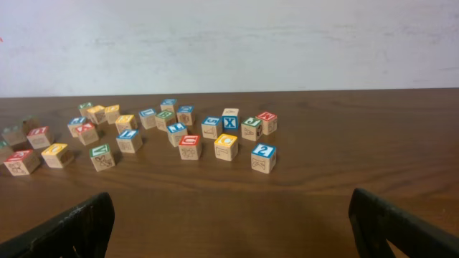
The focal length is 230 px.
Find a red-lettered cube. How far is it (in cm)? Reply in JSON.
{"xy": [190, 147], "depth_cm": 37.6}
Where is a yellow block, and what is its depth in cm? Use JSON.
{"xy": [225, 140], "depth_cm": 37.4}
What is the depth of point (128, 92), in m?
0.659
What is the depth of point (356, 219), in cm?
9.0
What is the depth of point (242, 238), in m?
0.262
